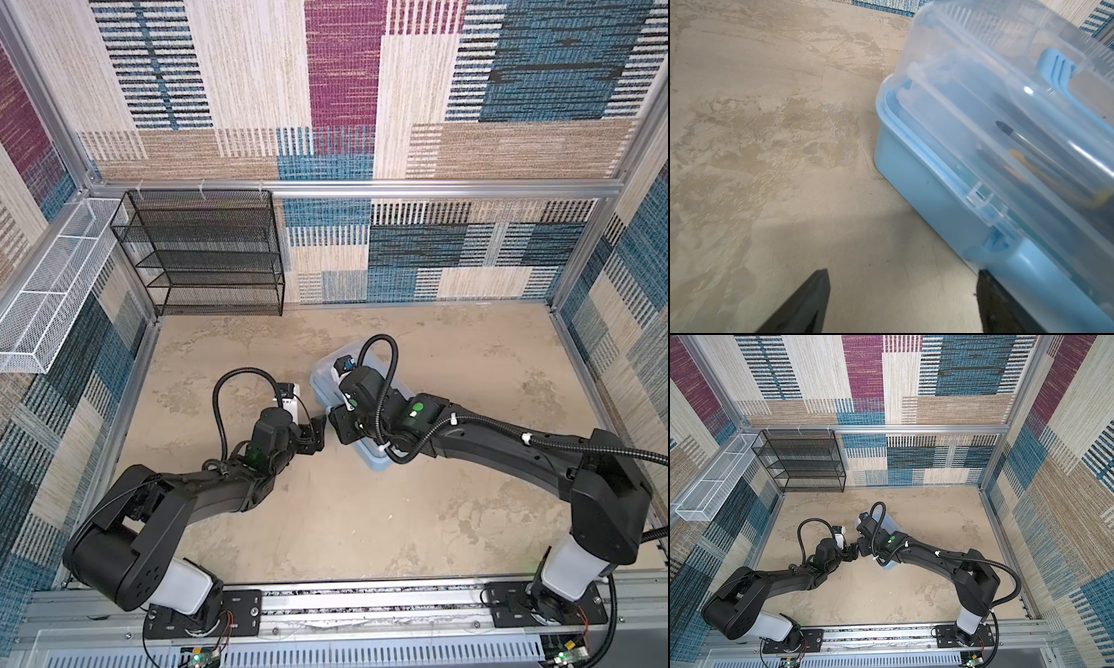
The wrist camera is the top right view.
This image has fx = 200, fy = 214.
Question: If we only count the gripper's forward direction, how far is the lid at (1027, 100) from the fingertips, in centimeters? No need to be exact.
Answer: Roughly 3 cm ahead of the tips.

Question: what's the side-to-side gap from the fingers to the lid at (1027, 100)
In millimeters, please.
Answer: Close to 56 mm to the right.

